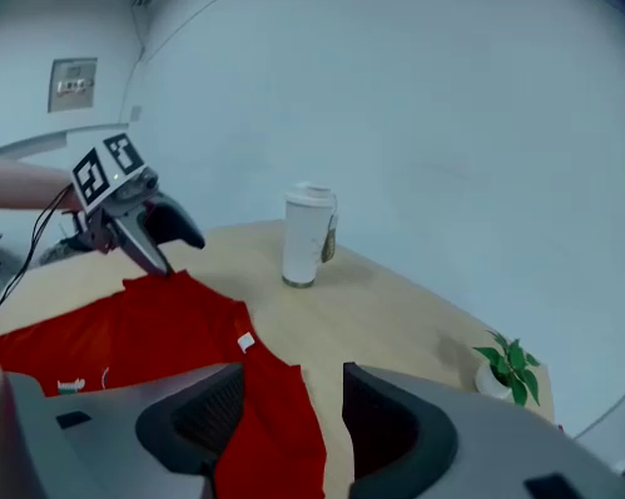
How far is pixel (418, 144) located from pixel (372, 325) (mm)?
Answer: approx 534 mm
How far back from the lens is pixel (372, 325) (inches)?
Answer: Roughly 11.9 in.
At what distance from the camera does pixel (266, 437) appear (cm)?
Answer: It's 12.0 cm away.
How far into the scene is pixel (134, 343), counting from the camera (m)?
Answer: Roughly 0.167 m from the viewpoint.
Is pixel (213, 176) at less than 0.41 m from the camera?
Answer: no
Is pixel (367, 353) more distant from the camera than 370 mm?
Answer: no
